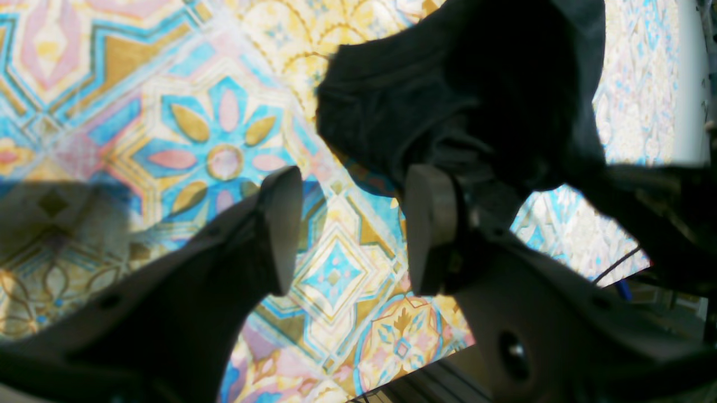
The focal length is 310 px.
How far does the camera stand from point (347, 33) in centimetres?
16.9

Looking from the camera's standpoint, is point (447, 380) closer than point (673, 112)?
Yes

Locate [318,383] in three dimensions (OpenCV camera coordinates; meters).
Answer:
(-0.028, 0.110, 0.186)

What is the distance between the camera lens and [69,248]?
4.50 inches

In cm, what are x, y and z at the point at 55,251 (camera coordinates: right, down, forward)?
(-11.6, 1.8, 11.2)

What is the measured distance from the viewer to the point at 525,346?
0.224ft

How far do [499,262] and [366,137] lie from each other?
10.4 cm

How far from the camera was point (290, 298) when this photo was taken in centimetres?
17.0

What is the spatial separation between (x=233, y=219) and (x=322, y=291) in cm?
10.7

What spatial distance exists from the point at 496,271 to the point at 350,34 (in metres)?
0.15

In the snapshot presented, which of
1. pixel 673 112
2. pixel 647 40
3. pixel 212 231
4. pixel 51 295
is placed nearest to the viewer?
pixel 212 231

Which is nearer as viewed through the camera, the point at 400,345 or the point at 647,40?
the point at 400,345

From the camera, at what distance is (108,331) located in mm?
48

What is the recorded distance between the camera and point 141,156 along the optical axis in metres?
0.12

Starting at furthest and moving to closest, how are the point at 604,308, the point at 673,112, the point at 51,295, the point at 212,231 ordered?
the point at 673,112 → the point at 51,295 → the point at 212,231 → the point at 604,308

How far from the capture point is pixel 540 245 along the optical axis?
32.6cm

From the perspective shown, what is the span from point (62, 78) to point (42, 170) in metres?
0.03

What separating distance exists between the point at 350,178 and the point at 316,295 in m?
0.07

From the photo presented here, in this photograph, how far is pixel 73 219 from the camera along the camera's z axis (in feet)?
0.38

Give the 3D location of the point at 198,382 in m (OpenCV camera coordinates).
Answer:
(-0.039, 0.042, 0.071)

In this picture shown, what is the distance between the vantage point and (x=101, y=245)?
0.12 meters

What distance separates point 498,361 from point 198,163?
0.14 meters
